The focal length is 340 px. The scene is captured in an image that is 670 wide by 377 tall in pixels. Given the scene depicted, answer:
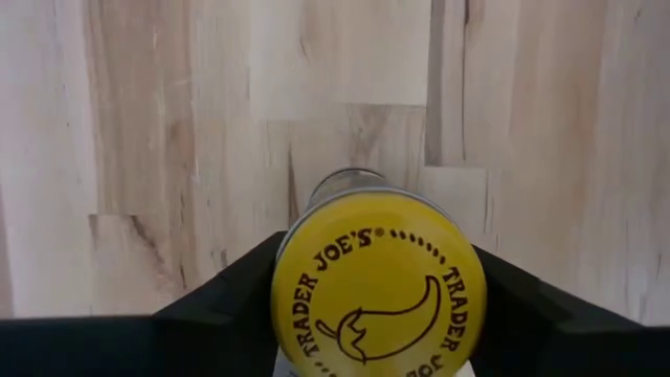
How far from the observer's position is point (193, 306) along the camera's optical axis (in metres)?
0.061

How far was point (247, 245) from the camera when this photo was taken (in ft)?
0.600

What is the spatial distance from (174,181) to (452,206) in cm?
14.8

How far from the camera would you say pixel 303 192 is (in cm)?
17.9

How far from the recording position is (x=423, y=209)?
0.075 metres

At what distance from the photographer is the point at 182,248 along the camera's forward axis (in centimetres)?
18.3

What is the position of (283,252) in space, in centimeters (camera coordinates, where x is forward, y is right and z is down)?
(7.5, -1.2, 1.4)

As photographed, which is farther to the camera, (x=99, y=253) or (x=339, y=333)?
(x=99, y=253)

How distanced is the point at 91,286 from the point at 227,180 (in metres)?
0.097

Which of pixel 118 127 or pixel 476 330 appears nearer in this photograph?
pixel 476 330

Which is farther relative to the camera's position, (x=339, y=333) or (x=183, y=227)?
(x=183, y=227)

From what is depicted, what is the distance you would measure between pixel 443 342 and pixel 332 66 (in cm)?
13.9

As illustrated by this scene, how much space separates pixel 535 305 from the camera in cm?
6.4

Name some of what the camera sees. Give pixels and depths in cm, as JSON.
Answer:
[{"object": "yellow-lidded jar", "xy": [378, 283], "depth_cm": 7.3}]

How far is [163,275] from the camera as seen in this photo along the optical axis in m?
0.185

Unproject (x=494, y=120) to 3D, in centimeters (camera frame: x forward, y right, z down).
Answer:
(17.5, 8.1, -3.6)

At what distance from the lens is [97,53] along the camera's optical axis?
170 millimetres

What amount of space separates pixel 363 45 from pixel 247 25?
0.059 metres
